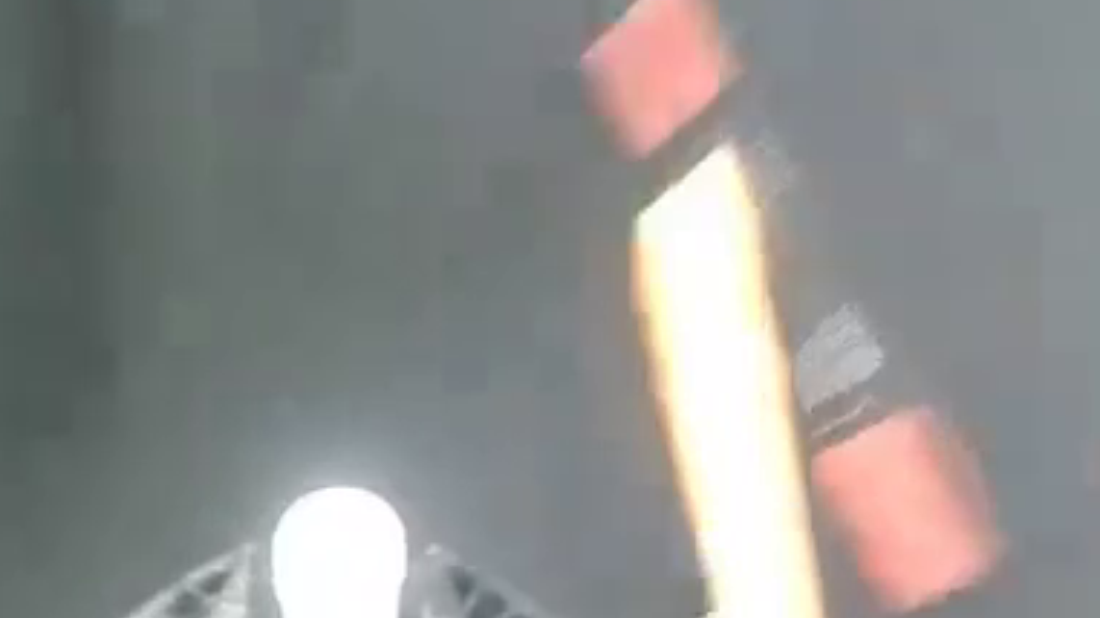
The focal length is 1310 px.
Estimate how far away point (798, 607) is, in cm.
29.3
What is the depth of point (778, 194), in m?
0.309
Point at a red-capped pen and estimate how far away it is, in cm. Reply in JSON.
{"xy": [876, 498], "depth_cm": 30.4}
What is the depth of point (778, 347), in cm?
30.2
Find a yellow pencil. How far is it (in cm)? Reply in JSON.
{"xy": [746, 584], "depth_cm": 29.0}
